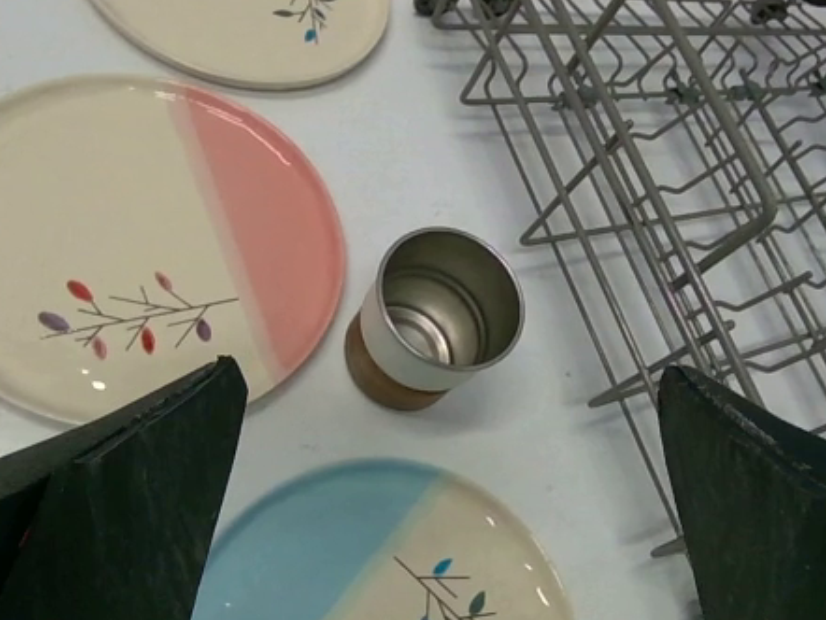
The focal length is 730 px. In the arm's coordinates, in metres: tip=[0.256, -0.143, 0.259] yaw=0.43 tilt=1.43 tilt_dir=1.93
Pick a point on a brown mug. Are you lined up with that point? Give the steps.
Brown mug: at (430, 318)
Where the gripper would land if it went straight down: (244, 563)
Gap right in the image ~ 0.082 m
Gap up in the image ~ 0.143 m
Image right, in the arm's axes = (cos(yaw), sin(yaw)) = (cos(0.43), sin(0.43)) = (0.909, 0.417)
Image up, in the arm's axes = (-sin(yaw), cos(yaw)) = (-0.417, 0.909)
Move = gap right * image right + gap up * image up = 0.082 * (0.909, 0.417) + 0.143 * (-0.417, 0.909) = (0.015, 0.164) m
New position = tip + move = (0.256, -0.143) + (0.015, 0.164) = (0.271, 0.021) m
Length of the move = sqrt(0.015**2 + 0.164**2) = 0.165 m
Lined up (within 0.02 m)? 0.165 >= 0.02, so no
